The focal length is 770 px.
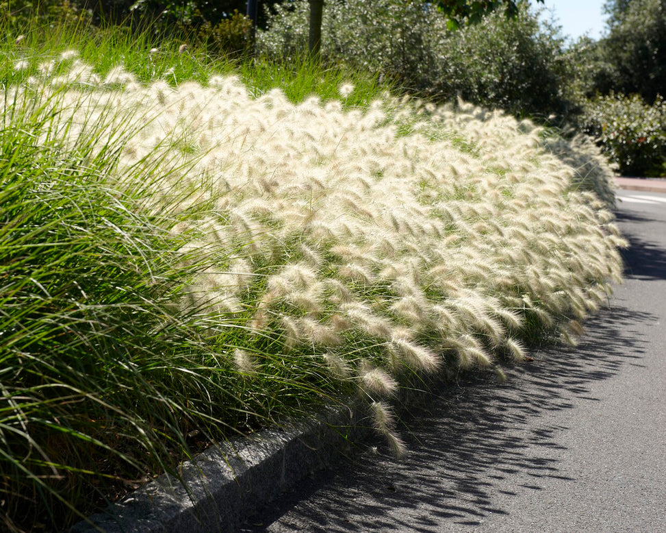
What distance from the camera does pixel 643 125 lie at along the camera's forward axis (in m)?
24.9

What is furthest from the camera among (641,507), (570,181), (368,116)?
(570,181)

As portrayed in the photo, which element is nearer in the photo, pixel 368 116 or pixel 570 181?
pixel 368 116

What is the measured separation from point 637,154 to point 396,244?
23.5 metres

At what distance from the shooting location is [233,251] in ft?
10.4

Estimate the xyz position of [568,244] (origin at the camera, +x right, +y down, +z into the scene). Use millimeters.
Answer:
(1625, -154, 5344)

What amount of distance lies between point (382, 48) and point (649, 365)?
840 cm

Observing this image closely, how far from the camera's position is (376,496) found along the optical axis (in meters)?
2.91

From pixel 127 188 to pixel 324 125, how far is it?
251 centimetres

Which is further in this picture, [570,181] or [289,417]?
[570,181]

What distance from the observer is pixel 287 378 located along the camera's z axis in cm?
309

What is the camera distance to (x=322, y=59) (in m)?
9.70

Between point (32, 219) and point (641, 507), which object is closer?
point (32, 219)

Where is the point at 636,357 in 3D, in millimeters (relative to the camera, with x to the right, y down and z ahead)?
(1978, 590, 5039)

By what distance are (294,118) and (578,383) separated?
2.52 m

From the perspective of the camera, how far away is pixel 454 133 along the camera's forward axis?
7785mm

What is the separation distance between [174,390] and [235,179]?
1.30 metres

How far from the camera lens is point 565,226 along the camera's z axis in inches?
212

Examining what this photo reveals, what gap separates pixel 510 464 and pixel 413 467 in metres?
0.43

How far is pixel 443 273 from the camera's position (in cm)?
399

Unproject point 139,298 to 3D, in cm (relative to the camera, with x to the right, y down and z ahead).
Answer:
(-64, 10, 255)

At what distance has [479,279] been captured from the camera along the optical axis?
4.48m

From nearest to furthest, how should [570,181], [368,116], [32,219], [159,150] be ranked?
[32,219]
[159,150]
[368,116]
[570,181]
